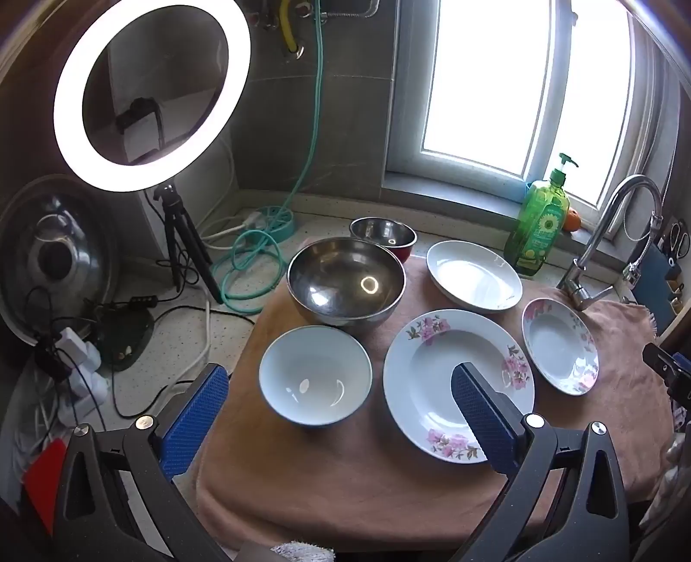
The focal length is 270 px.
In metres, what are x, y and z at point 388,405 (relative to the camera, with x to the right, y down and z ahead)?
(0.049, 0.121, 0.249)

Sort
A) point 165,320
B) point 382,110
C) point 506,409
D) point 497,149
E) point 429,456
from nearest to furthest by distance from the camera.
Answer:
point 506,409
point 429,456
point 165,320
point 382,110
point 497,149

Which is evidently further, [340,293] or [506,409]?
[340,293]

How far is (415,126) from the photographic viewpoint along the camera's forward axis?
52.3cm

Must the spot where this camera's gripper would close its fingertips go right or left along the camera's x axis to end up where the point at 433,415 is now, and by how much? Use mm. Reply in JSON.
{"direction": "right", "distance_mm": 102}

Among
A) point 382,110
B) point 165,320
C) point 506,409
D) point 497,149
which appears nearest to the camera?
point 506,409

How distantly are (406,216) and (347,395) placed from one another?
0.425 m

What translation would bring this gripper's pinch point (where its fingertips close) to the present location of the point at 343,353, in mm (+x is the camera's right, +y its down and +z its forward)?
(3, 35, 145)

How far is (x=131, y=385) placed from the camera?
28.8 cm

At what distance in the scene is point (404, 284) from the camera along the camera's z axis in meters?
0.308

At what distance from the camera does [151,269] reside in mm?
418

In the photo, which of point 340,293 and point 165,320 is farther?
point 165,320

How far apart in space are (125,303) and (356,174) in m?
0.541

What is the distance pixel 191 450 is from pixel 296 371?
0.690 ft

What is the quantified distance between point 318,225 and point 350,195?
9.9 cm

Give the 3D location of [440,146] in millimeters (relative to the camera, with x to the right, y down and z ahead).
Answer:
(251, -354, 567)

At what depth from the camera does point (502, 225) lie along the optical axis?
1.697 feet

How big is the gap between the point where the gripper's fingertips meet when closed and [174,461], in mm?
92

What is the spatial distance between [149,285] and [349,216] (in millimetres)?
457

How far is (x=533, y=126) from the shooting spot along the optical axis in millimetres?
440

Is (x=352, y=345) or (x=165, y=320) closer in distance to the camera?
(x=352, y=345)

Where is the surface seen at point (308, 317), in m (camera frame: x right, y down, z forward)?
(-0.035, 0.033, 0.289)

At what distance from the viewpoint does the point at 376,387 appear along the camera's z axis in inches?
11.49

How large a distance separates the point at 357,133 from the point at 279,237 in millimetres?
263

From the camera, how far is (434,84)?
456mm

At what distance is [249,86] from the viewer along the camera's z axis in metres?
0.419

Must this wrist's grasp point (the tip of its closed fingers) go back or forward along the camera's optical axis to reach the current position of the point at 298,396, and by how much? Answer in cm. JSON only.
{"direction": "forward", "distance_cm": 13.5}
